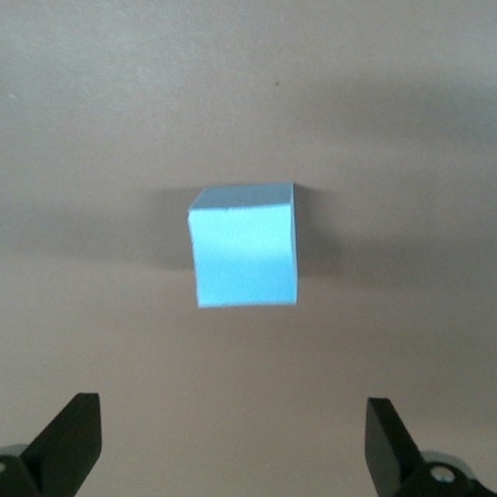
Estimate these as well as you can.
fingertip aim correction toward the blue block at (246,248) (cm; use signs: + is right and up): (0.1, 5.6)
the blue block at (246,248) depth from viewpoint (cm): 25.6
